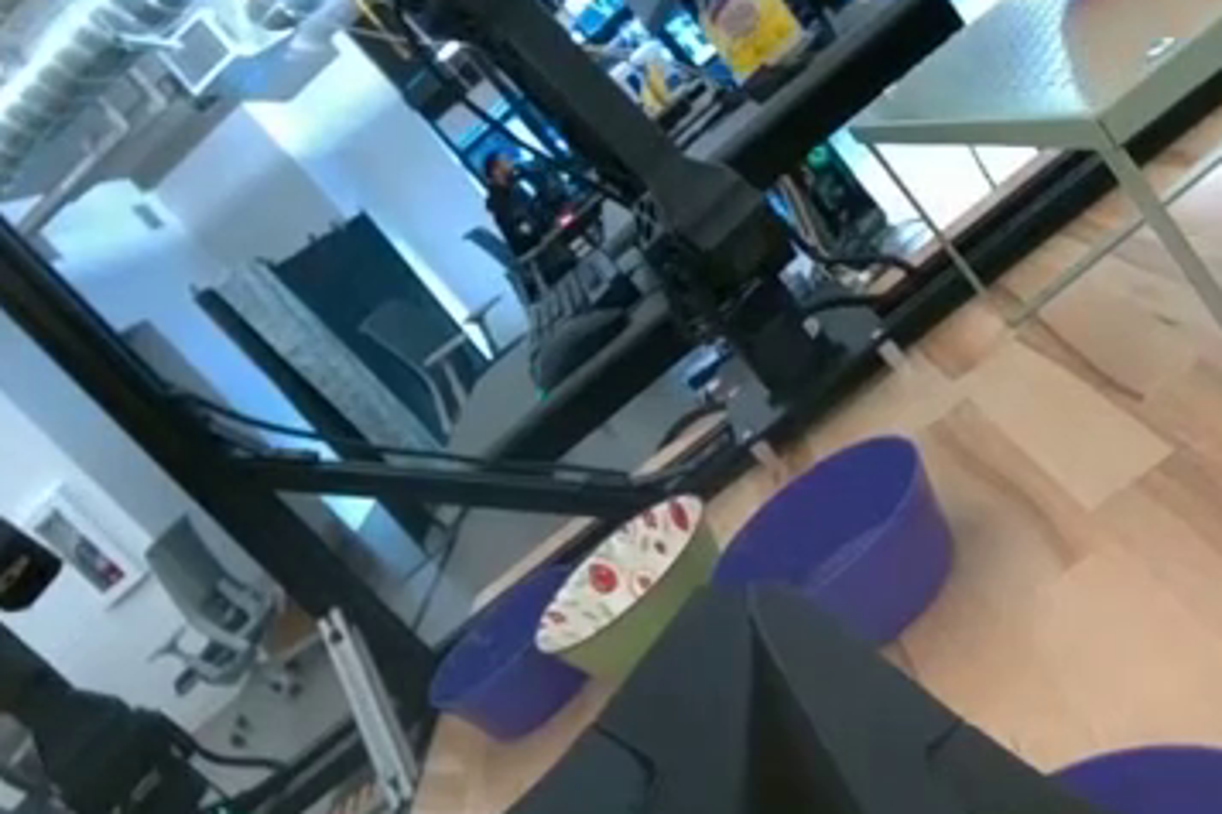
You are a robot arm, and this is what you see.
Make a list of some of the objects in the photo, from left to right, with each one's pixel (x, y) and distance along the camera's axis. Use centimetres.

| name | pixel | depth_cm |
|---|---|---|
| office chair | [234, 617] | 519.4 |
| purple bowl | [494, 678] | 66.3 |
| purple bowl | [864, 531] | 56.8 |

